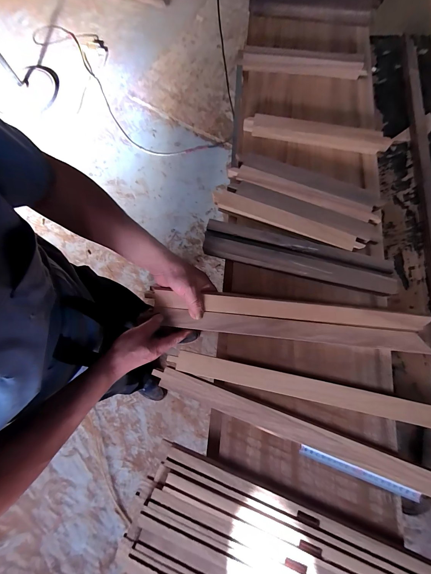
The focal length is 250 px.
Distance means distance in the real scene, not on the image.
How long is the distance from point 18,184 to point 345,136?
24.05 inches

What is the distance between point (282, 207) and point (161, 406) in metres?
1.089

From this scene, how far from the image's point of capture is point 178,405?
1.178m

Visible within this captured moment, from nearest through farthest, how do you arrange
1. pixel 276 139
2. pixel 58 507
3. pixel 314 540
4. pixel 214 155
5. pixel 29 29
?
pixel 314 540
pixel 276 139
pixel 58 507
pixel 214 155
pixel 29 29

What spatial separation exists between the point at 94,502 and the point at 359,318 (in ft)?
4.531

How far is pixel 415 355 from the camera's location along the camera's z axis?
515mm

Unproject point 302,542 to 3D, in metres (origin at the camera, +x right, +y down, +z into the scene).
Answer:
(0.130, 0.379, 0.352)

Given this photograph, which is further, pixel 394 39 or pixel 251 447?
pixel 394 39

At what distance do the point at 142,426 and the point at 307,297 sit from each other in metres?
1.078

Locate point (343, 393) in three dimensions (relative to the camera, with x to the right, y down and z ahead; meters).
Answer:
(0.213, 0.178, 0.400)

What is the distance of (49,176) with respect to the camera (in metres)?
0.316

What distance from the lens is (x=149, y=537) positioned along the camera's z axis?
36.2cm

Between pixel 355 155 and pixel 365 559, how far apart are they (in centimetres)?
72.6

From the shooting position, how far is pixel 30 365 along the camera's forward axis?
26.8 cm

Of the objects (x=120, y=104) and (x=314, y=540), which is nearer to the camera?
(x=314, y=540)

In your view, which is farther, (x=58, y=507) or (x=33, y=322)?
(x=58, y=507)

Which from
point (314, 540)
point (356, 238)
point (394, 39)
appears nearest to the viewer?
point (314, 540)

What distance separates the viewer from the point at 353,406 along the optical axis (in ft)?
1.298

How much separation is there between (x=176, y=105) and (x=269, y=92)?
3.828ft

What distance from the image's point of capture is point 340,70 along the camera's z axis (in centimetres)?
59.6

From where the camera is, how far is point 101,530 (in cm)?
105.5

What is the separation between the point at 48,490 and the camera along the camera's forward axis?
1123mm

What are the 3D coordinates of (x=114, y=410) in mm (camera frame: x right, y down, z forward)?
(-495, 605, 1189)
